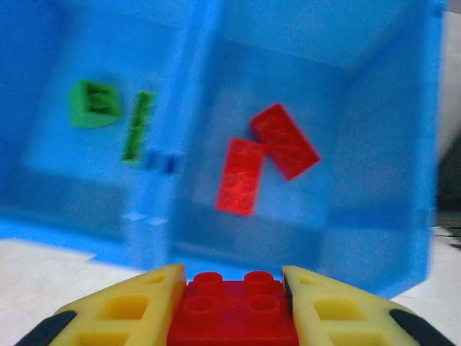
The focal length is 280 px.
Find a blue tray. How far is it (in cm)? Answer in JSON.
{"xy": [351, 66], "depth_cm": 27.5}
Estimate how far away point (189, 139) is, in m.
0.153
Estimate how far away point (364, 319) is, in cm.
6.1
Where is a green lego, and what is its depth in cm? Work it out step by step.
Location: (95, 101)
Edges: (95, 82), (95, 127)
Size in the image = 127 - 82 = 45 px
True size ~ 3.8 cm
Depth = focal length * true size / size in the image = 280 * 3.8 / 45 = 23.6 cm
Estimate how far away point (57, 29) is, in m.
0.255
